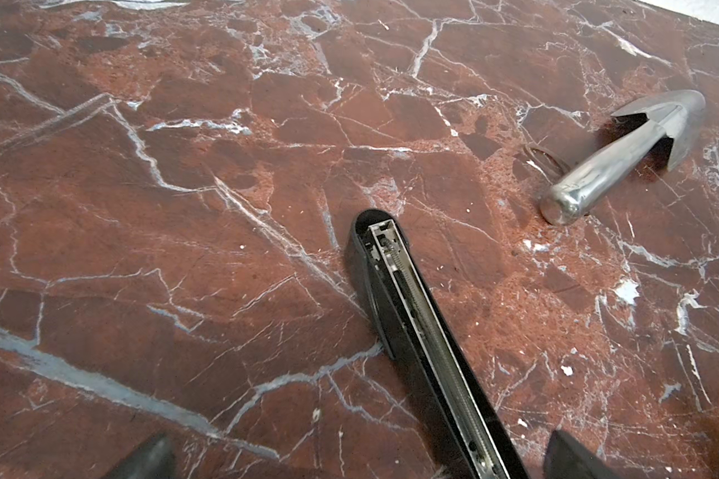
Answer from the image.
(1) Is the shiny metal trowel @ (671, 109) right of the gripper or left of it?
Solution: Looks like right.
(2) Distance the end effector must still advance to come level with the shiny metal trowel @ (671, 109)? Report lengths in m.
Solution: About 0.253 m along the axis.
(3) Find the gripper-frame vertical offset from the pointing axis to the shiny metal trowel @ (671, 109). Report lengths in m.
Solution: The gripper should go 0.039 m up.
